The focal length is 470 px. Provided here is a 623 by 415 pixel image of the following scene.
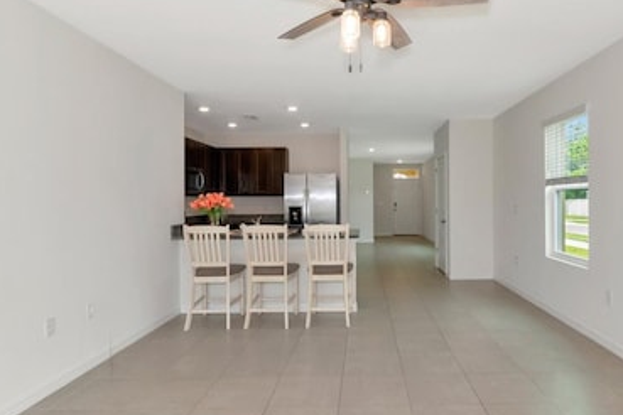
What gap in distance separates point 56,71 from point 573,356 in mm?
4201

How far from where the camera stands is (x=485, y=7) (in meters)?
2.80

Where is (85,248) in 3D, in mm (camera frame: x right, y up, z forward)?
(-1589, -288, 3627)

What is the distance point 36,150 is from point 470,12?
2845 mm

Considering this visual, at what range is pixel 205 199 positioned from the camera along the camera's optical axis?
16.4 ft

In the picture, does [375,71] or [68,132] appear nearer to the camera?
[68,132]

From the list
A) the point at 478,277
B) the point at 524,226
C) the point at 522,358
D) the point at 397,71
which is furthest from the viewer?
the point at 478,277

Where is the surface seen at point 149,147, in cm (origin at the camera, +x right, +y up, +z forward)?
(-148, 57, 463)

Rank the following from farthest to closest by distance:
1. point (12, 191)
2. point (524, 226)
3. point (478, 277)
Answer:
point (478, 277)
point (524, 226)
point (12, 191)

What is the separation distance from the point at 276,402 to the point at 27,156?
2.10m

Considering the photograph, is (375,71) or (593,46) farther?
(375,71)

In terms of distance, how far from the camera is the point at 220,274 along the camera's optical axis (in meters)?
4.72

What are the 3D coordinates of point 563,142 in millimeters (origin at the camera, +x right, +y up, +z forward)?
(2582, 665, 4511)

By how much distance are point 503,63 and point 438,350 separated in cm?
253

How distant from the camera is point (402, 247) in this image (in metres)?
11.4

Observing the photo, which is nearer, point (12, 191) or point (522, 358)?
point (12, 191)

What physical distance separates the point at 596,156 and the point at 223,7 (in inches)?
123

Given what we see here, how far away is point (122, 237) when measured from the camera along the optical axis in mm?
4148

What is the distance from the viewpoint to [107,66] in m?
3.88

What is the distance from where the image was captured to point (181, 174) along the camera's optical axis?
17.7 feet

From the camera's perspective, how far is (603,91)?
354 cm

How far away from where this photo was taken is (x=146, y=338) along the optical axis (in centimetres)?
447

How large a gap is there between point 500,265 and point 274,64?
4364mm
